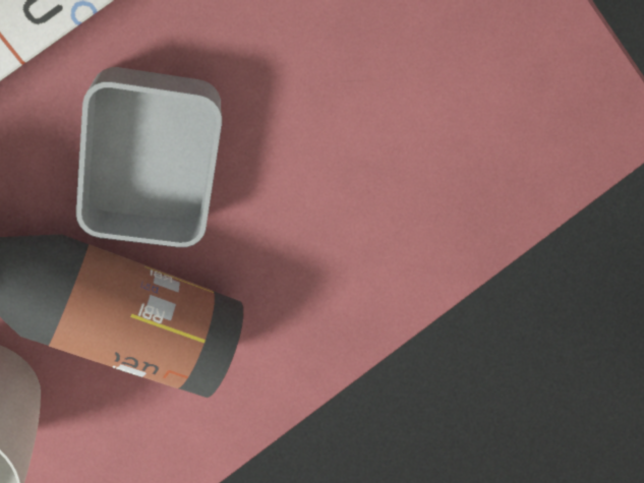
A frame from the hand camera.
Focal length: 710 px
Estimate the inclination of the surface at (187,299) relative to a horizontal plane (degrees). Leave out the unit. 73
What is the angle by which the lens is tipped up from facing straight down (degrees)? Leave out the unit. 29
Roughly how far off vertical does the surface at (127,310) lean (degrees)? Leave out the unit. 52
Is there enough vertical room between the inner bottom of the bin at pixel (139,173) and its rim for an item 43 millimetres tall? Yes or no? no
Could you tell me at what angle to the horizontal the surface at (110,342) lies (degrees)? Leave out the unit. 0
